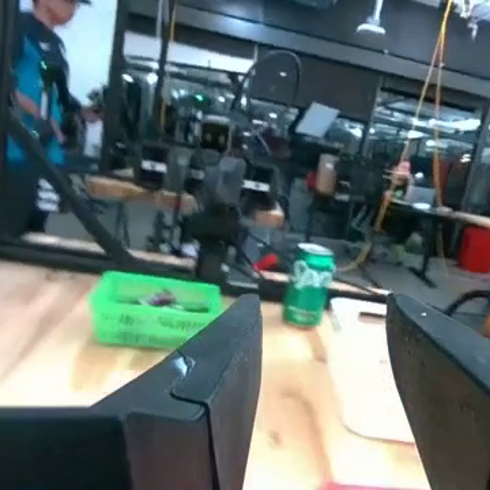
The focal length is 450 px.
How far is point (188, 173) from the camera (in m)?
0.58
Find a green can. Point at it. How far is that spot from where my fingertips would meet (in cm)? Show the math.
Where the fingertips would meet: pixel (335, 316), depth ≈ 10.9 cm
Green can: pixel (312, 272), depth ≈ 65.9 cm
Ahead = object depth − fingertip depth = 65.9 − 10.9 = 55.0 cm
Right of the fingertips ≈ 2.0 cm
Down from the fingertips ≈ 2.8 cm
Total distance = √(ahead² + right² + down²) = √(55.0² + 2.0² + 2.8²) = 55.1 cm
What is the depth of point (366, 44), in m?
4.43
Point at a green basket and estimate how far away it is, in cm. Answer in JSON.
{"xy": [129, 324], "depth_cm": 51.1}
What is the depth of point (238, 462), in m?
0.08
